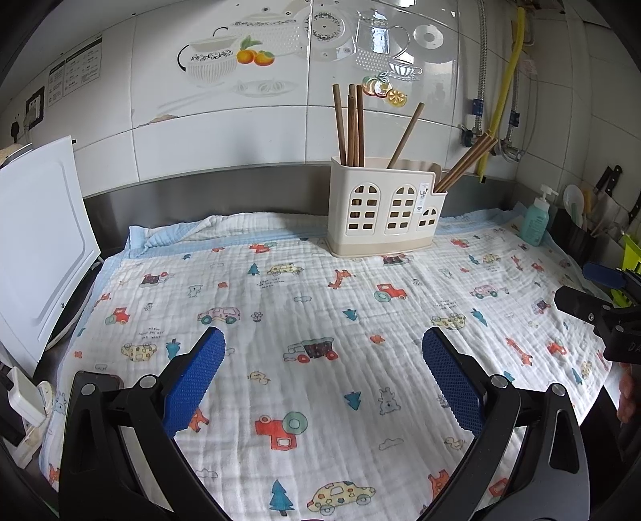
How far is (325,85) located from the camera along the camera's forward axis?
0.358 m

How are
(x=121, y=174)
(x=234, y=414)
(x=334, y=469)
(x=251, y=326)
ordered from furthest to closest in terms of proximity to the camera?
(x=121, y=174)
(x=251, y=326)
(x=234, y=414)
(x=334, y=469)

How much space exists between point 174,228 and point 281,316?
0.276 metres

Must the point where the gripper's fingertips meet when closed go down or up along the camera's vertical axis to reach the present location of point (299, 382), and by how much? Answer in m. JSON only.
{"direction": "down", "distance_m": 0.079}

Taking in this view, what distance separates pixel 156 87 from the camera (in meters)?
0.274

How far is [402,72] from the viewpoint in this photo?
36.2 centimetres

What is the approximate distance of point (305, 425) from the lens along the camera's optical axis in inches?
6.77

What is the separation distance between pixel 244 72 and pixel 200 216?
27.3 centimetres

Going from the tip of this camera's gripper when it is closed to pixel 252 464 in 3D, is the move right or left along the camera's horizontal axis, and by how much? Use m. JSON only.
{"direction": "left", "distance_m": 0.055}

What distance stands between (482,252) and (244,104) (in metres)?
0.515

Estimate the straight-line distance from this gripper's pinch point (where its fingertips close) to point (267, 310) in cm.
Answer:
16.3

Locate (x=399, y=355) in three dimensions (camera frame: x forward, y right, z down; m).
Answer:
(0.235, 0.079, 0.100)

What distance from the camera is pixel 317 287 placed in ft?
1.040

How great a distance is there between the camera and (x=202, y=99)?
318 mm

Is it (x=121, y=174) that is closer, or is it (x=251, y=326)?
(x=251, y=326)

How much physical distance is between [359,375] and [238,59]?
486mm

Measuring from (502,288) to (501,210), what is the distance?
40.6 centimetres

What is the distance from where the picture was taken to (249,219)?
41.1 cm

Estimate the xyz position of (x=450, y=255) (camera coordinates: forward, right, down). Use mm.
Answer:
(402, 227, -8)

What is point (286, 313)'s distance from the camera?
0.278 m

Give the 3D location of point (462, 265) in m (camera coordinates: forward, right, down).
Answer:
(0.376, 0.238, 0.011)

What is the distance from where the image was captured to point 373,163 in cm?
36.1

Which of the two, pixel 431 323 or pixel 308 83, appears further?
pixel 308 83

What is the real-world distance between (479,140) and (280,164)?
32.9cm

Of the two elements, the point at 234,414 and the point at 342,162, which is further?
the point at 342,162

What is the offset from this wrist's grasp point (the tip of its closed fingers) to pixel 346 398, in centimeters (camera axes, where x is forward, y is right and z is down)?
(6.5, 2.1, 8.9)

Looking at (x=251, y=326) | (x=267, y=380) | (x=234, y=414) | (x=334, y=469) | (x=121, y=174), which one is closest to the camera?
(x=334, y=469)
